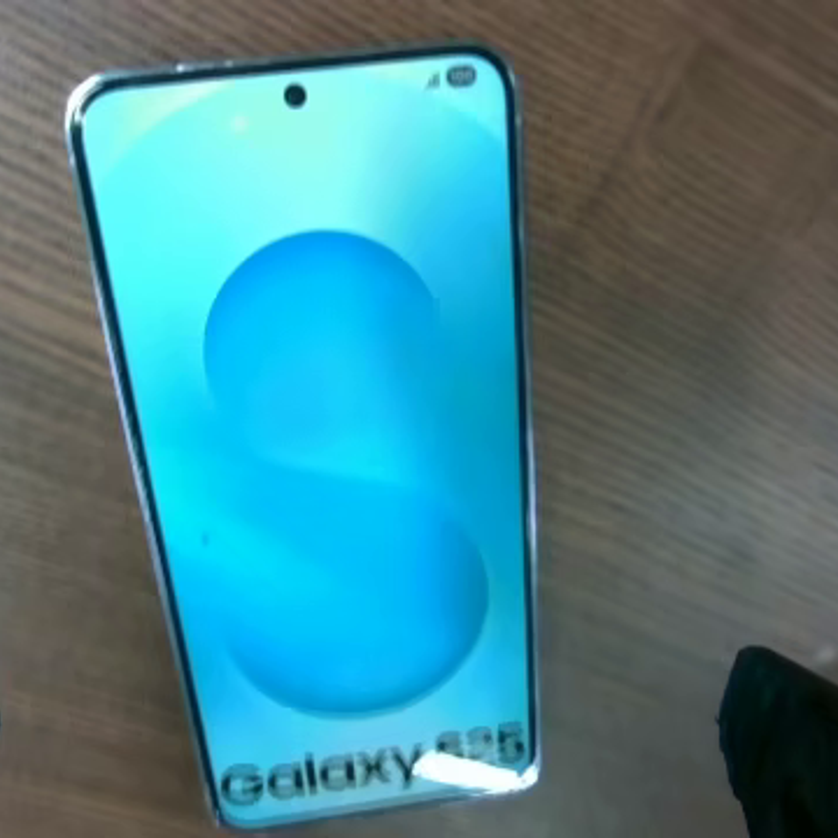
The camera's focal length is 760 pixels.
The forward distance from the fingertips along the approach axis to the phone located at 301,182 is 5.4cm.
